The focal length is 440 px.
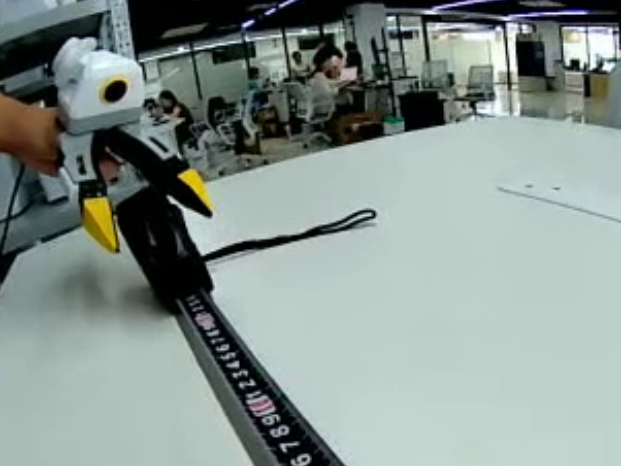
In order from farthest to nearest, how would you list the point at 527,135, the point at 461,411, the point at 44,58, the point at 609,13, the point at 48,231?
the point at 609,13 > the point at 44,58 > the point at 48,231 > the point at 527,135 > the point at 461,411

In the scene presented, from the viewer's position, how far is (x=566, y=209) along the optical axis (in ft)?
1.28

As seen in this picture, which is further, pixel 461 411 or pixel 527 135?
pixel 527 135

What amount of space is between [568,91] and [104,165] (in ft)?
20.75

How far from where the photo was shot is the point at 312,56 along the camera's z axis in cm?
560.6

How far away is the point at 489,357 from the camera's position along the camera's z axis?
0.684ft

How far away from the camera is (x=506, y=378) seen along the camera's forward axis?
191 millimetres

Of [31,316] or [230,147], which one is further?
[230,147]

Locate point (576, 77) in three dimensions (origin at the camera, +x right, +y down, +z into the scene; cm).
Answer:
(361.0, -228.9, 498.4)

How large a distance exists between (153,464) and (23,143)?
0.35 meters

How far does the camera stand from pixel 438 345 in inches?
8.96

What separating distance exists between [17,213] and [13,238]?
25.8 cm

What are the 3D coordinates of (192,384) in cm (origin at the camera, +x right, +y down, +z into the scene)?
(-6.8, 8.5, 23.2)

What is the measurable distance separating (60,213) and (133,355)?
3.056 ft

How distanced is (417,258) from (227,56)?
6.01 m

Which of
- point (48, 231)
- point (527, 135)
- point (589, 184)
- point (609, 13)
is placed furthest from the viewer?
point (609, 13)

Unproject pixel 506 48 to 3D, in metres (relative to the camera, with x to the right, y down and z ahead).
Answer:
(2.696, -2.706, 5.369)

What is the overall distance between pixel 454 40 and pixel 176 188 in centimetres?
624.0

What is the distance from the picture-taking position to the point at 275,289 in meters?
0.33

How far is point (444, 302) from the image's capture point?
0.881 ft

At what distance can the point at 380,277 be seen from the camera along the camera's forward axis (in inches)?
12.48

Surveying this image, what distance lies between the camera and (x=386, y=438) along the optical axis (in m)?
0.17

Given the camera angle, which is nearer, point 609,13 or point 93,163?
point 93,163
